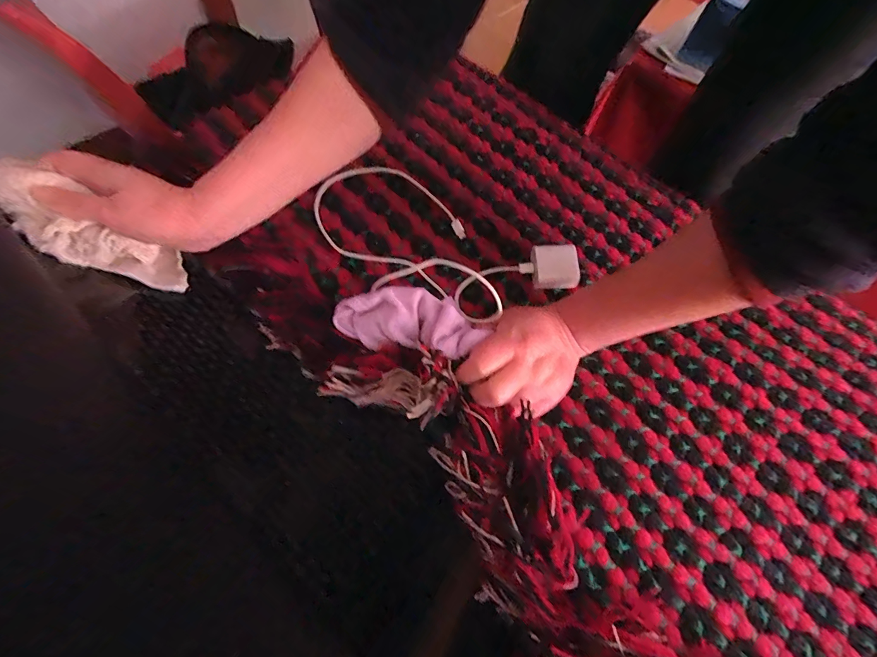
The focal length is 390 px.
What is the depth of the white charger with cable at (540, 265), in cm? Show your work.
Edges: (325, 180), (573, 288)
Physical size ≈ 28.5 cm
Size in the image = √((573 − 325)² + (288 − 180)²) = 270 px
Distance = focal length × physical size / size in the image = 390 × 28.5 / 270 = 41.2 cm
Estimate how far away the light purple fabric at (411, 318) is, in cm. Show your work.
Edges: (333, 313), (491, 330)
Physical size ≈ 14.2 cm
Size in the image = √((491 − 333)² + (330 − 313)²) = 159 px
Distance = focal length × physical size / size in the image = 390 × 14.2 / 159 = 34.8 cm
